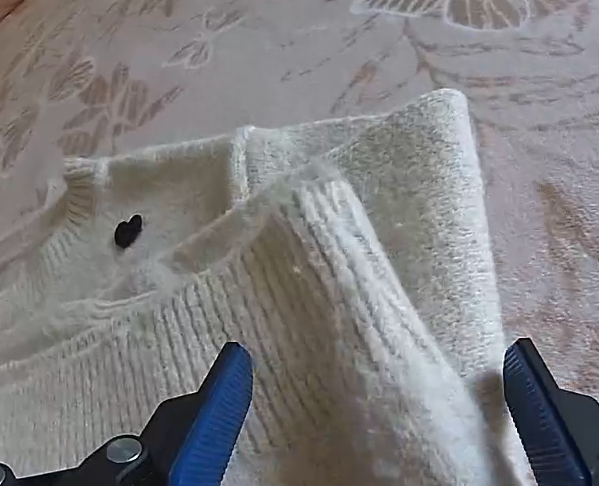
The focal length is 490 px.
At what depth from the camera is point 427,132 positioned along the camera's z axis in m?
0.166

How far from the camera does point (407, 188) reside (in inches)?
6.29

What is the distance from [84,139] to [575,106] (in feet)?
1.028

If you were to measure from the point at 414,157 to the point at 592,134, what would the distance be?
0.072 metres

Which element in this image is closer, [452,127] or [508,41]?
[452,127]

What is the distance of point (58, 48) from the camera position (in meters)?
0.482

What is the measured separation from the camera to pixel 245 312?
0.537 ft

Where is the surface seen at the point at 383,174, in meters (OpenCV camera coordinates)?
(0.029, -0.023, 0.167)

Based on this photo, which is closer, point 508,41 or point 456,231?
point 456,231

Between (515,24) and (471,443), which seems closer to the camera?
(471,443)

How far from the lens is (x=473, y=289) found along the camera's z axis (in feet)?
0.448

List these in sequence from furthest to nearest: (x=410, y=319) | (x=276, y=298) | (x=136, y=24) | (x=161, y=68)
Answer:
(x=136, y=24)
(x=161, y=68)
(x=276, y=298)
(x=410, y=319)

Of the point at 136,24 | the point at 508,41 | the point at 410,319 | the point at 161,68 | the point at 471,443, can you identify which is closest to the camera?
the point at 471,443

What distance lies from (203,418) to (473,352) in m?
0.075

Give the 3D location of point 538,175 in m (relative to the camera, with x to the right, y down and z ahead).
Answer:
(0.086, -0.025, 0.164)

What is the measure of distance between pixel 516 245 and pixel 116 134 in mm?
263

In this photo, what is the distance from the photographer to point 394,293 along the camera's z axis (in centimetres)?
14.0

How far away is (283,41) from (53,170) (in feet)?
0.640

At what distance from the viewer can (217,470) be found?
9.5 cm

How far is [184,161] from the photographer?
233 mm

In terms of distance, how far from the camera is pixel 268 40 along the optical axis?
283 mm

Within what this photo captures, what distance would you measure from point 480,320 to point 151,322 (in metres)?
0.121

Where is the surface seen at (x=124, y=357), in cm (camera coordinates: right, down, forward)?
(-7.0, 4.5, 18.4)
